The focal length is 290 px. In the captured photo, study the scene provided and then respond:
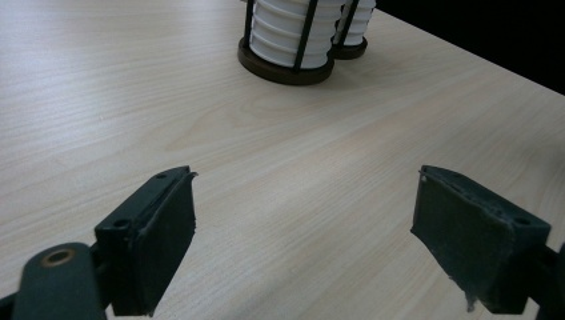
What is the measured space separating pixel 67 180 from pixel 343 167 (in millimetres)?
176

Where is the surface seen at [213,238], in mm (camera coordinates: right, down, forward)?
(-36, 42, 154)

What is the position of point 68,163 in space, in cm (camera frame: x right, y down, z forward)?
(-12.7, 0.2, 17.1)

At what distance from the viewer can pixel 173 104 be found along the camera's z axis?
0.231 metres

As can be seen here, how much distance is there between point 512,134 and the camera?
11.89 inches

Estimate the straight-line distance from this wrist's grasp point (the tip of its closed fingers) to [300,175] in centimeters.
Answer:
8.9

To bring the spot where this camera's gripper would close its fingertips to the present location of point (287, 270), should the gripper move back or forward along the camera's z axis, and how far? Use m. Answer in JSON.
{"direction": "forward", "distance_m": 0.037}

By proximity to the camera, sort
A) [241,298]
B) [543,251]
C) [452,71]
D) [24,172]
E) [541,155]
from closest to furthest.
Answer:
1. [543,251]
2. [241,298]
3. [24,172]
4. [541,155]
5. [452,71]

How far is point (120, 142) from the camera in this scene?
0.192m

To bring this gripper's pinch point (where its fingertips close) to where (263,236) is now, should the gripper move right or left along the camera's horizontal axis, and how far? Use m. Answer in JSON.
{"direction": "left", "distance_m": 0.021}

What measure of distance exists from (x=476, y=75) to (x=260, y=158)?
14.50 inches

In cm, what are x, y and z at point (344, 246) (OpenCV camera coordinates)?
(3.6, 5.0, 16.6)

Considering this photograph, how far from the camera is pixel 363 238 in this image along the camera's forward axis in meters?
0.173

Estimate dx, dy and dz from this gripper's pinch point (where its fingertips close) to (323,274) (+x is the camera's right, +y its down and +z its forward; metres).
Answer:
(0.011, 0.054, 0.039)

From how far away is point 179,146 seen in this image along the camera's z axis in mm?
199

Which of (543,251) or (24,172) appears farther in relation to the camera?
(24,172)

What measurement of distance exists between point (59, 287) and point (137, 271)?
1.5 cm

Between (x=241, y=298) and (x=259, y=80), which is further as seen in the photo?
(x=259, y=80)

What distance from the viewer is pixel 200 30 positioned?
13.52 inches

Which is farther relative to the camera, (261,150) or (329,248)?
(261,150)

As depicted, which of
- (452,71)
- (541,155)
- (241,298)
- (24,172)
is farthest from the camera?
(452,71)

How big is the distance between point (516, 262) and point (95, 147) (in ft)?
0.693

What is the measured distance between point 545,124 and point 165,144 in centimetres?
40.7

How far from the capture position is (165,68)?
26.8cm

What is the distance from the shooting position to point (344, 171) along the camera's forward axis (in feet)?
0.698

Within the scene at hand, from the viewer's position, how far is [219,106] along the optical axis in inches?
9.50

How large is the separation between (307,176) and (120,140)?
0.128 meters
